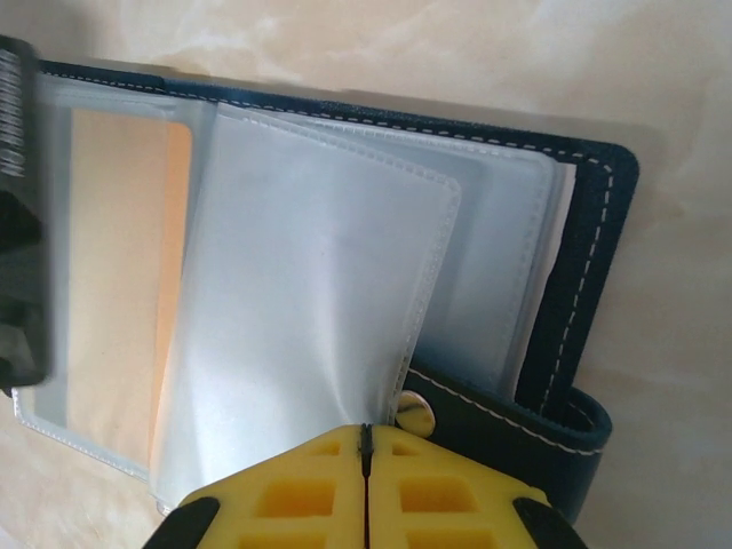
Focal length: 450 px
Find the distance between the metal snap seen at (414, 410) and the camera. Somewhere near 80 mm.
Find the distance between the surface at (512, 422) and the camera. Somewhere near 71 mm.
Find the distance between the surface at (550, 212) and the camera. Somewhere near 72 mm.
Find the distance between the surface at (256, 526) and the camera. Somewhere near 58 mm.
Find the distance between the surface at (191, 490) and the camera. Somewhere near 107 mm.
